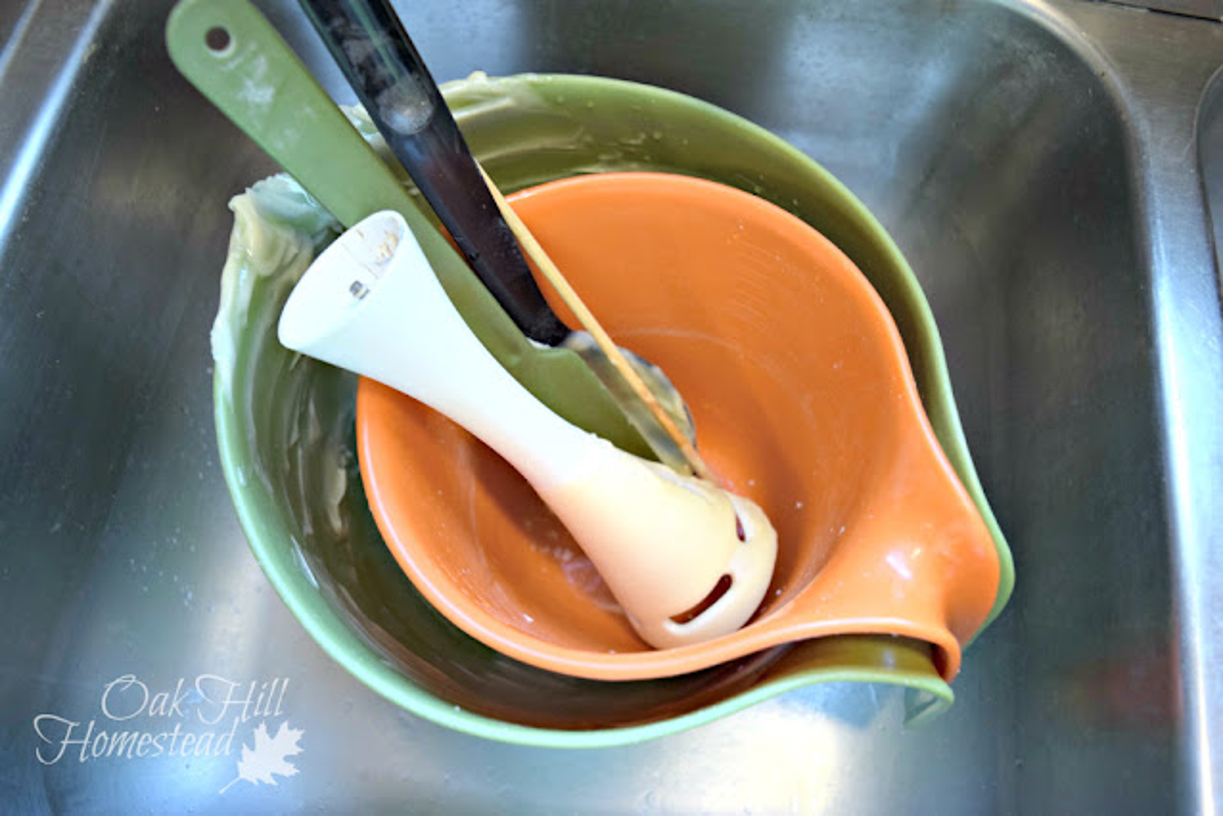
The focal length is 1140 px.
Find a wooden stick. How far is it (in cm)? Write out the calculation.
Location: (599, 336)
Endpoints: (480, 171), (721, 485)
Size in the image = sqrt((721 - 480)^2 + (485 - 171)^2) = 396 px
Physical size: about 14.6 cm
Distance = focal length * physical size / size in the image = 1140 * 14.6 / 396 = 42.0 cm
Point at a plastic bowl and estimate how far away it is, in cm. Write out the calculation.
Location: (336, 514)
Endpoints: (319, 640), (825, 175)
Size in the image = sqrt((825 - 319)^2 + (640 - 175)^2) = 687 px
Physical size: about 25.2 cm
Distance = focal length * physical size / size in the image = 1140 * 25.2 / 687 = 41.8 cm
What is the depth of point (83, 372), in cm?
46.1
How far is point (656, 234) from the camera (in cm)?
44.2
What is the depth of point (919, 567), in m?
0.382
